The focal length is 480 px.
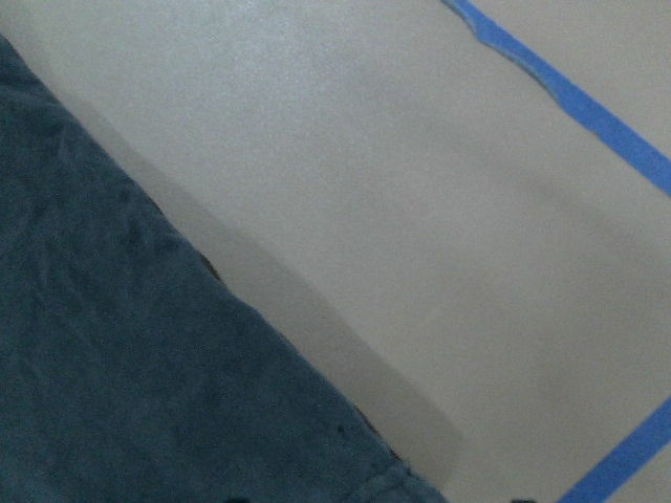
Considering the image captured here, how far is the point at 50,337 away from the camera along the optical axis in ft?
0.671

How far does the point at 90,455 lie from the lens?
0.640ft

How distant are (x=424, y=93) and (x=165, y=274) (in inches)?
4.95

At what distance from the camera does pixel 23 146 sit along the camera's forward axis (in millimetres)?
218

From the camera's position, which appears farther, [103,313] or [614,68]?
[103,313]

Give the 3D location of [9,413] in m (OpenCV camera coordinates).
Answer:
(-0.138, 0.069, 0.203)

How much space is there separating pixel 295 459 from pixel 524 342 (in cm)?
9.3

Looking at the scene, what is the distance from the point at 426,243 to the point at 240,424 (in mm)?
98

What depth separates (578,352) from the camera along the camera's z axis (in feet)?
0.561

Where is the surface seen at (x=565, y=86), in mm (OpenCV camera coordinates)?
(86, -61, 181)

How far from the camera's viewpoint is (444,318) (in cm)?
18.2

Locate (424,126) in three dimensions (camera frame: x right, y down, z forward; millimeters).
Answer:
(34, -49, 191)

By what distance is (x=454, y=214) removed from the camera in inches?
7.28

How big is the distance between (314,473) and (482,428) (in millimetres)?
63

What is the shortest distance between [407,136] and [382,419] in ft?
0.360

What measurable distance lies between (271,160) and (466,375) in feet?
0.376

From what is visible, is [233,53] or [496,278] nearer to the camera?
[496,278]

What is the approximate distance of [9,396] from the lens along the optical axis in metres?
0.204

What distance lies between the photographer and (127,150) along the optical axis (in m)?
0.217

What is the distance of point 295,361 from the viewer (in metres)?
0.181

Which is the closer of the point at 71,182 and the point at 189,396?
the point at 189,396
